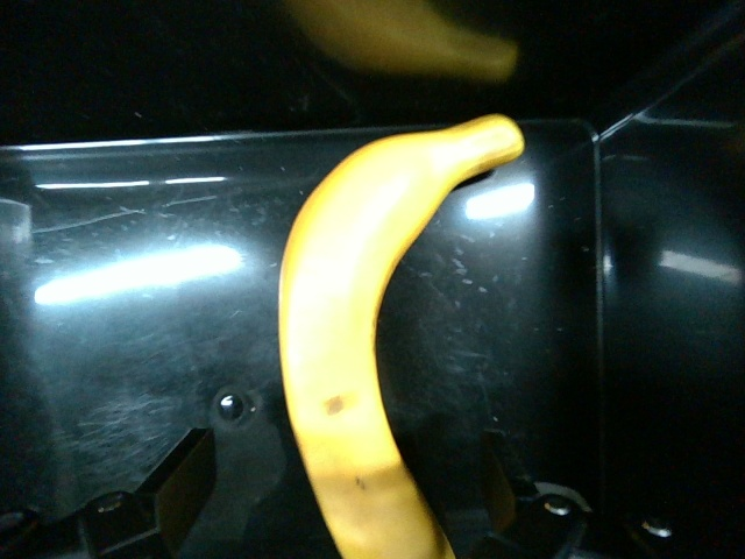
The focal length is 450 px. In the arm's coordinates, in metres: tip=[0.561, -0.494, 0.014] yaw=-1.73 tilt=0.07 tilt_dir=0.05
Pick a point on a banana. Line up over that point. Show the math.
Banana: at (370, 35)
Spot straight below the gripper: (347, 455)
Error right in the image ≈ 0.011 m
Error up in the image ≈ 0.130 m
Image right, in the arm's axes = (cos(yaw), sin(yaw)) = (cos(-1.73), sin(-1.73)) = (-0.159, -0.987)
Image up, in the arm's axes = (-sin(yaw), cos(yaw)) = (0.987, -0.159)
Move = error right × image right + error up × image up = 0.011 × (-0.159, -0.987) + 0.130 × (0.987, -0.159) = (0.127, -0.032) m
Target = tip + move = (0.561, -0.494) + (0.127, -0.032) = (0.688, -0.526) m
Distance to move = √(0.127² + (-0.032)²) = 0.131 m
Already lined up (within 0.02 m)? 0.131 ≥ 0.02, so no
